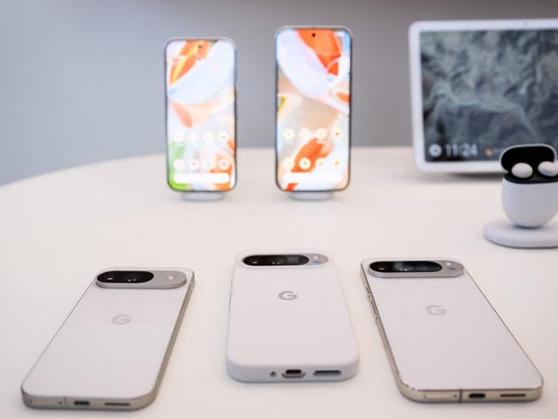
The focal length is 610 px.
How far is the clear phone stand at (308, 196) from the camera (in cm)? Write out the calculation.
Edges: (289, 196), (332, 196)
Actual size across the line of sight ~ 5.6 cm
Size in pixels = 332 - 289 = 43 px
Depth = focal length * actual size / size in pixels = 610 * 5.6 / 43 = 79.4 cm
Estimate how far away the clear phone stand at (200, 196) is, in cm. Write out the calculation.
Edges: (180, 196), (224, 196)
Actual size across the line of sight ~ 5.7 cm
Size in pixels = 224 - 180 = 44 px
Depth = focal length * actual size / size in pixels = 610 * 5.7 / 44 = 79.0 cm
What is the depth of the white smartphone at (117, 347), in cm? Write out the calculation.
Edges: (24, 404), (193, 272)
Actual size across the line of sight ~ 14.2 cm
Size in pixels = sqrt((193 - 24)**2 + (404 - 272)**2) = 214 px
Depth = focal length * actual size / size in pixels = 610 * 14.2 / 214 = 40.5 cm
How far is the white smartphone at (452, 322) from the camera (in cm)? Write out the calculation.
Edges: (361, 263), (540, 395)
Actual size across the line of sight ~ 15.0 cm
Size in pixels = sqrt((540 - 361)**2 + (395 - 263)**2) = 222 px
Depth = focal length * actual size / size in pixels = 610 * 15.0 / 222 = 41.2 cm
